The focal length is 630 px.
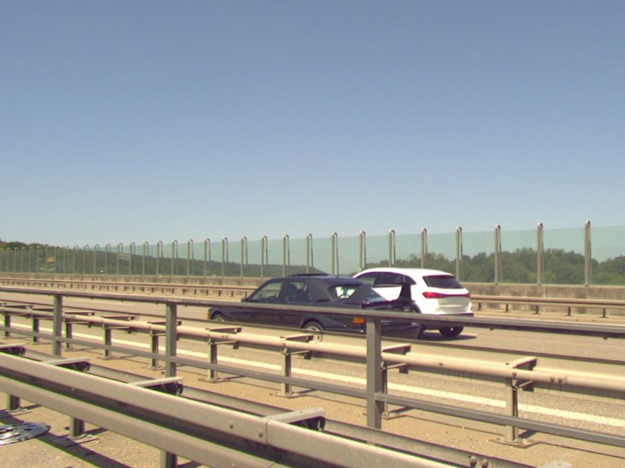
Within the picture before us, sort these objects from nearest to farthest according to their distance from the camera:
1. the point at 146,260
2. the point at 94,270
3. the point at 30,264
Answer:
the point at 146,260 < the point at 94,270 < the point at 30,264

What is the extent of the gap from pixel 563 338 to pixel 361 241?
81.4ft

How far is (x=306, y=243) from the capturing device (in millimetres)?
34997

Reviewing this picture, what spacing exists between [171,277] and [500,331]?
3943cm

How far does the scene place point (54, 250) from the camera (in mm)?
60246

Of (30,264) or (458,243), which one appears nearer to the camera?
(458,243)

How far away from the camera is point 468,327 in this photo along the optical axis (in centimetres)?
820

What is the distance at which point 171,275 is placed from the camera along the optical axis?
45188mm

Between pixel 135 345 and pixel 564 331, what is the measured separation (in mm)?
8149

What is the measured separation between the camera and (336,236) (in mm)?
33867

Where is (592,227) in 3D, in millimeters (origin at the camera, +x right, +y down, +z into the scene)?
(10823, -232, 23428)

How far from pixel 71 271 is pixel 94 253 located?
416 centimetres

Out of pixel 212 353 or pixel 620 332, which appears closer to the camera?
pixel 620 332

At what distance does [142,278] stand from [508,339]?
43.2 meters

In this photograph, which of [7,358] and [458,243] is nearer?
[7,358]

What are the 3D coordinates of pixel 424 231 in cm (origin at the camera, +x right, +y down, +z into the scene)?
(532, -14, 2944)

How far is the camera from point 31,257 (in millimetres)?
64542

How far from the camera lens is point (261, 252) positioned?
37896mm

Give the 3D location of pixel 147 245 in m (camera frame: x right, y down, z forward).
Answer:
(-12.17, 0.88, 48.67)

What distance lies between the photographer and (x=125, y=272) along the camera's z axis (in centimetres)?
5021

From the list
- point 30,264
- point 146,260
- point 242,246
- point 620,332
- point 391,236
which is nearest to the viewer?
point 620,332

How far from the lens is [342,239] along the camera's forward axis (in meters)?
33.3

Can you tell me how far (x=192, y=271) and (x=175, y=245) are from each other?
265cm
